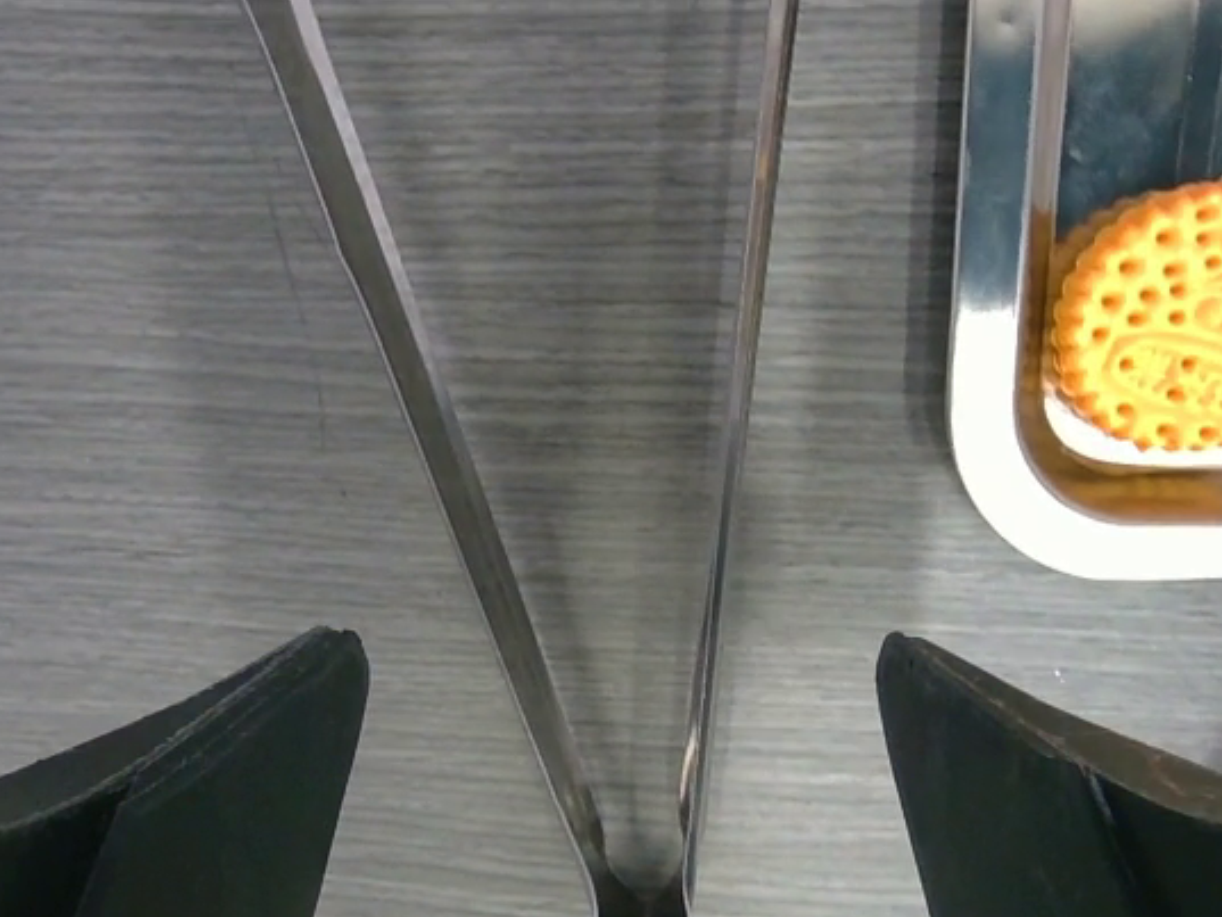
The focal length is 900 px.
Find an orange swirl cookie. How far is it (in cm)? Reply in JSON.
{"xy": [1200, 315], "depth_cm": 15.4}
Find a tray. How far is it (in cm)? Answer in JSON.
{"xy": [1104, 94], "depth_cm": 15.5}
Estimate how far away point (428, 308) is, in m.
0.174
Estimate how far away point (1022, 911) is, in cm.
9.7
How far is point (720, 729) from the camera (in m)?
0.197
